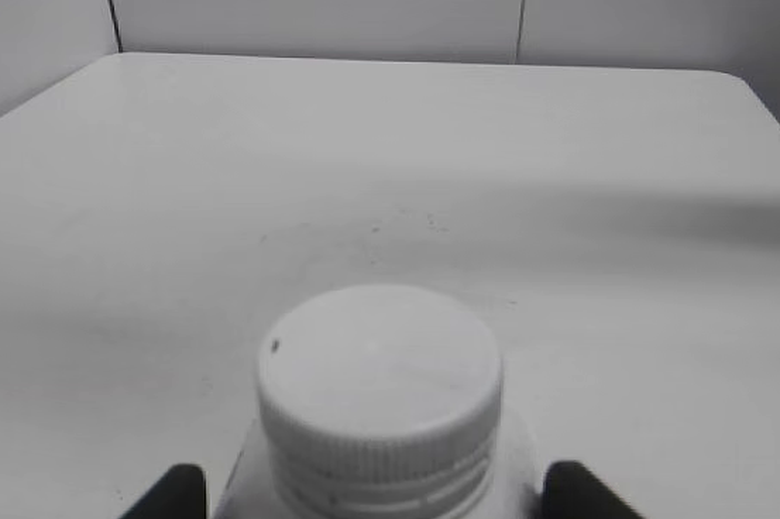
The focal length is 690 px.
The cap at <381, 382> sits 3.5 cm from the gripper's fingertips.
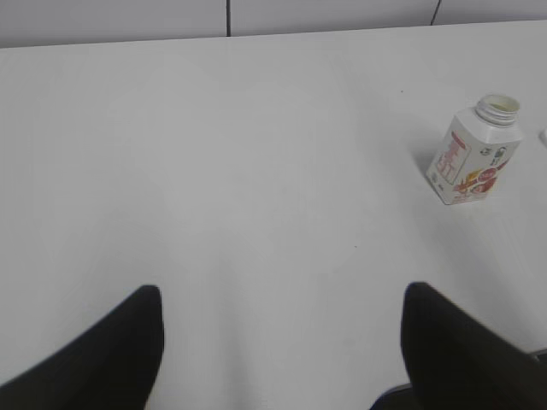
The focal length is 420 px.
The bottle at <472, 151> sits 36.7 cm from the gripper's fingertips.
